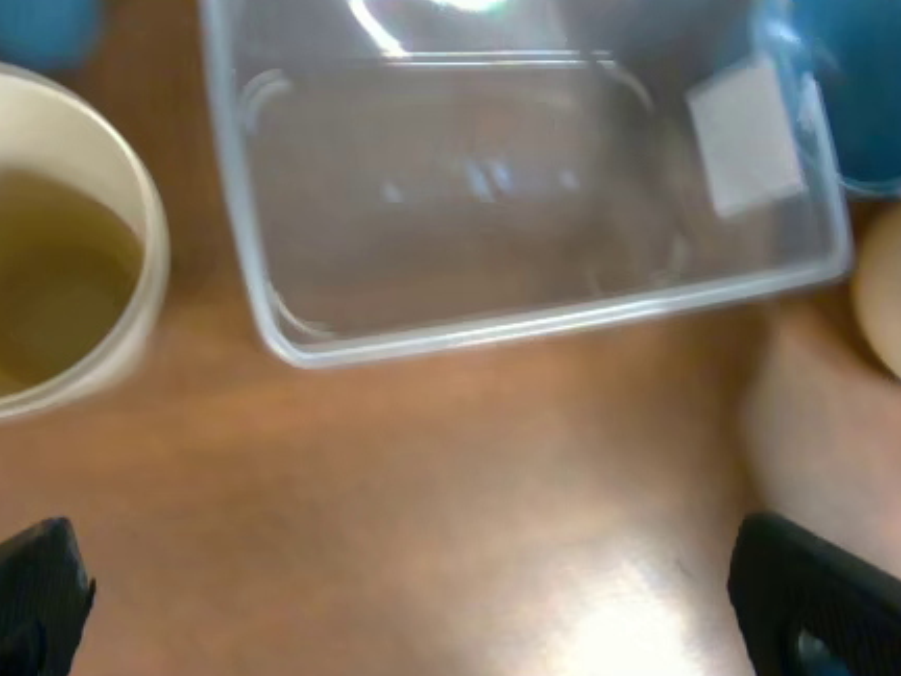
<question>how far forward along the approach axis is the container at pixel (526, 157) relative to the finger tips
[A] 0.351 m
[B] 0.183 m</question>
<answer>A</answer>
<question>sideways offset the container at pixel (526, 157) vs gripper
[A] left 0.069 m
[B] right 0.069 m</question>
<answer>B</answer>
